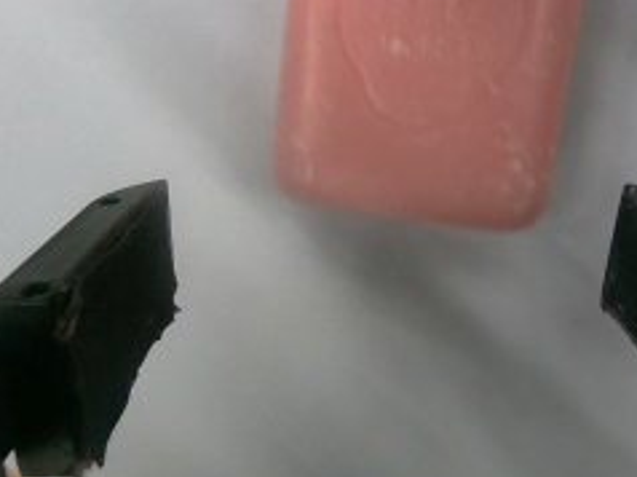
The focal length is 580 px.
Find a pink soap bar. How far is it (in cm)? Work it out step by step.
Pixel: (434, 41)
Edges: (288, 24), (571, 51)
Size in pixels = √((571 − 288)² + (51 − 24)²) = 284 px
True size ≈ 5.0 cm
Distance = focal length × true size ÷ size in pixels = 580 × 5.0 ÷ 284 = 10.2 cm
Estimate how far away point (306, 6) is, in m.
0.104
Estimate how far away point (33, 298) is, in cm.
6.1
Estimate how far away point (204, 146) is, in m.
0.139
